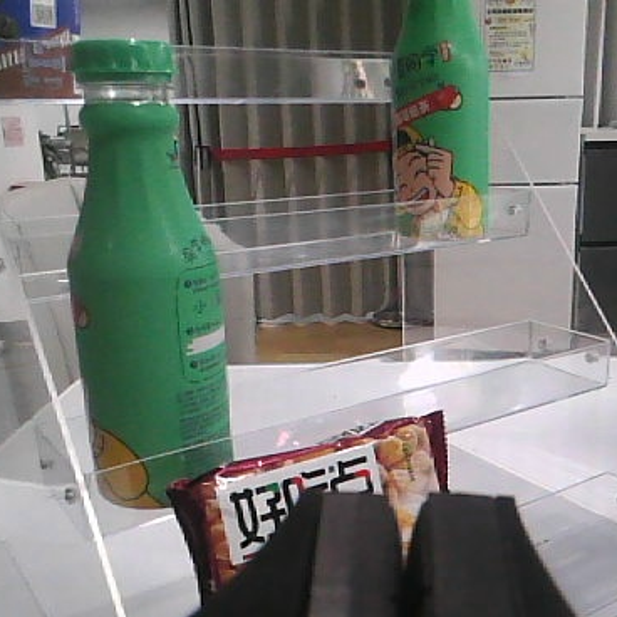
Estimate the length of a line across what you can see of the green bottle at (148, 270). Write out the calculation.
Real span ≈ 6.2 cm
Edge pixels: (69, 279), (216, 264)
Span in pixels = sqrt((216 - 69)^2 + (279 - 264)^2) = 148 px
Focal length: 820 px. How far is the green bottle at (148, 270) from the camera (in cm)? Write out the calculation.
Depth = focal length * real span / span in pixels = 820 * 6.2 / 148 = 34.4 cm
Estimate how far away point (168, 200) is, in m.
0.36
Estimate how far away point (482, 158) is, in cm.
54.0
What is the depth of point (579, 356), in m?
0.53
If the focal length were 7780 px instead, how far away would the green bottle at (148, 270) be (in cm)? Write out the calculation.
Depth = focal length * real span / span in pixels = 7780 * 6.2 / 148 = 325.9 cm
